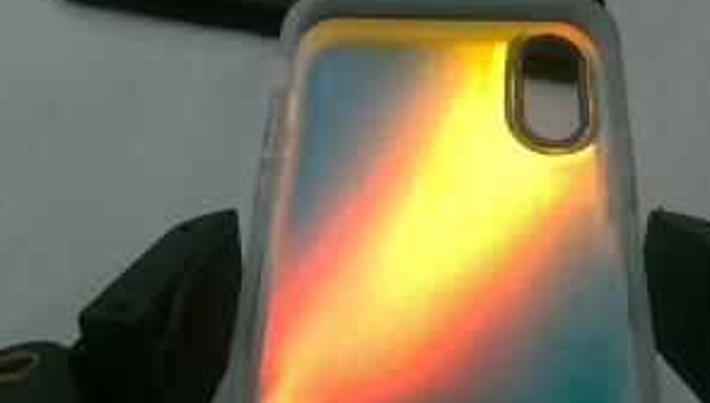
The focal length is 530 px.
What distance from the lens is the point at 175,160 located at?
0.14m

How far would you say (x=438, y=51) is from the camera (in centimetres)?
9.7

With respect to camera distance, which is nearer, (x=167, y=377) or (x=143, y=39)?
(x=167, y=377)

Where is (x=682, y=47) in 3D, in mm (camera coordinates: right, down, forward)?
(110, -52, 173)

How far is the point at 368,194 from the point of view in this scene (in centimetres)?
8.9

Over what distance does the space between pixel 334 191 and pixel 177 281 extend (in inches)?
1.18

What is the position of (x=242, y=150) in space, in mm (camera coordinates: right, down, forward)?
(-29, -13, 138)

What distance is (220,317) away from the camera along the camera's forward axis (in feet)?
0.27

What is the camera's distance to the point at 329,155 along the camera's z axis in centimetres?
9.2

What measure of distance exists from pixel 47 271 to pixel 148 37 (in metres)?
0.07

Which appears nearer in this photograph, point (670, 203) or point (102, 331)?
point (102, 331)

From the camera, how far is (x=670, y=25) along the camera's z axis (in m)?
0.18

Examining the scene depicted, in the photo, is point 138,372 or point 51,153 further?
point 51,153

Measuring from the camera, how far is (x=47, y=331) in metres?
0.11

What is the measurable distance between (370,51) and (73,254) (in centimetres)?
8.1

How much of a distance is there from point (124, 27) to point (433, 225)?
0.11 m

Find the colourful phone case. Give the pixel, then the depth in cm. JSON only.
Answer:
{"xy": [443, 295], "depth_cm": 8.2}

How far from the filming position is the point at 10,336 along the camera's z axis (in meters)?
0.11
